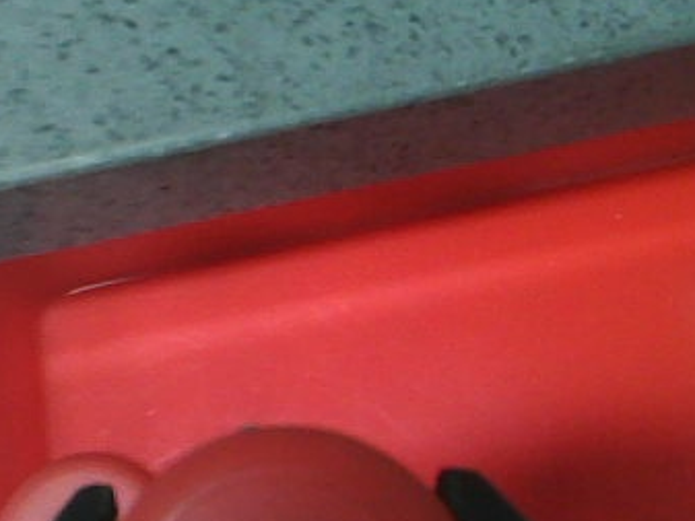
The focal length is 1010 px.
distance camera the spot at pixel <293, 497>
about 9.0 centimetres
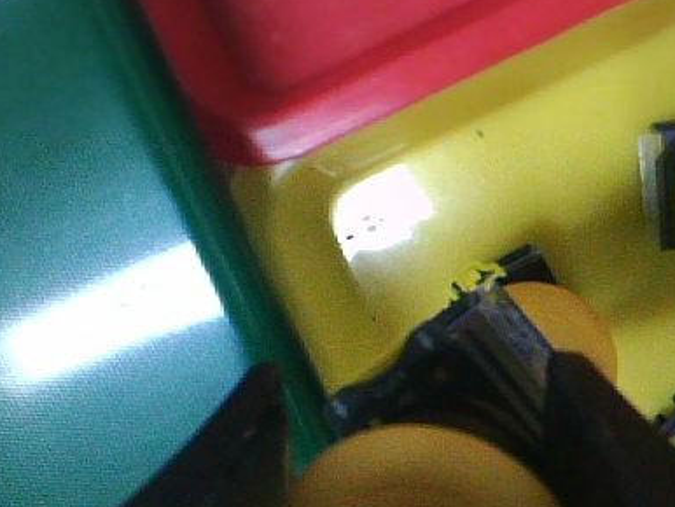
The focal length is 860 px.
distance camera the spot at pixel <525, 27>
about 22.5 centimetres
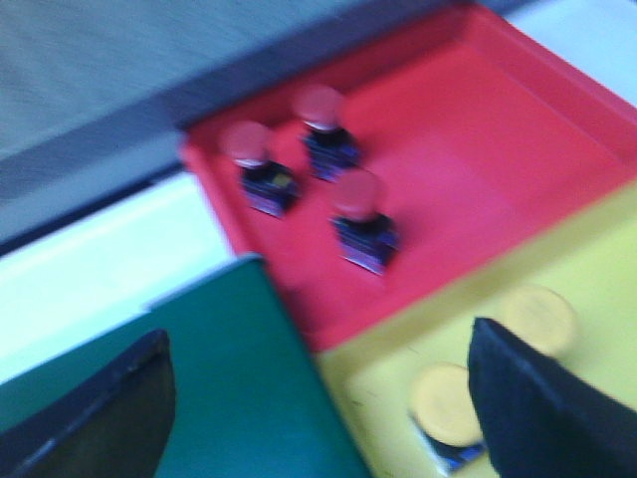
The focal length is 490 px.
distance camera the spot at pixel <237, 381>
about 27.0 centimetres
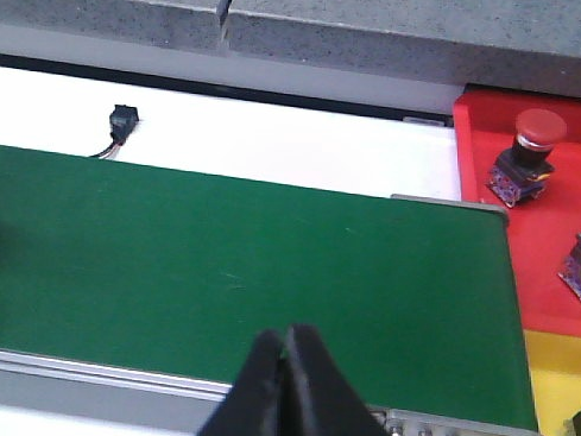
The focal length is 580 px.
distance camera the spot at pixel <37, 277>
about 33.4 centimetres
